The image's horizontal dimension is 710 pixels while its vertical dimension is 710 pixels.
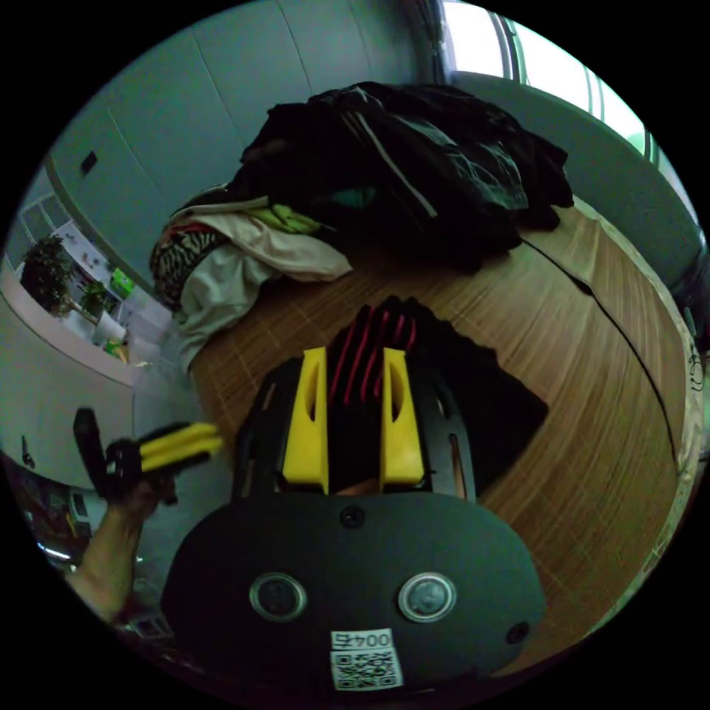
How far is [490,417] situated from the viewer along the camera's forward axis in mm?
194

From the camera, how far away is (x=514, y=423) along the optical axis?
185 mm

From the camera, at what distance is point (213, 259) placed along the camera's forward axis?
0.264 m

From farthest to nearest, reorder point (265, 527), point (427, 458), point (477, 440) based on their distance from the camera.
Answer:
1. point (477, 440)
2. point (427, 458)
3. point (265, 527)

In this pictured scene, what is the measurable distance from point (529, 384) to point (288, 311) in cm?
37.3

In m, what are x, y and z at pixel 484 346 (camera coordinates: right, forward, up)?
(0.168, 0.239, 0.020)

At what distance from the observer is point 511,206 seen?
0.242 meters

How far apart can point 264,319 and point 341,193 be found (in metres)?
0.258

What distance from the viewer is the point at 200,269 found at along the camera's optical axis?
262 millimetres

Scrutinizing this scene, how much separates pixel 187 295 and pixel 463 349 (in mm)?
439

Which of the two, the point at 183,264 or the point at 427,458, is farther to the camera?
the point at 183,264

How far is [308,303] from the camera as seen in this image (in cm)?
31.7

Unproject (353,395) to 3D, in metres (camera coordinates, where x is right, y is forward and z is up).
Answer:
(-0.003, 0.224, -0.037)

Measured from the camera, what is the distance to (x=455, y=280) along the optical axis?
0.951 feet

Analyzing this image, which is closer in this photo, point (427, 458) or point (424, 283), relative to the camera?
point (427, 458)

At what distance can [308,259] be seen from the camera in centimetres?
30.6

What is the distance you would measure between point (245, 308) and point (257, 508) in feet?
1.129

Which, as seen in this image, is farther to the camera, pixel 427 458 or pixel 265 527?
pixel 427 458

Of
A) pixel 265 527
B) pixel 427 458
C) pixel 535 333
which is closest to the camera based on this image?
pixel 265 527

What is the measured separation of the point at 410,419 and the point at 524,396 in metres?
0.208

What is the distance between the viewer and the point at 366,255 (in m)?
0.339

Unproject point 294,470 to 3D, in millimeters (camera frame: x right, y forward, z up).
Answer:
(-20, 60, -35)

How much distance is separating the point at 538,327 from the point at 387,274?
25.8 centimetres
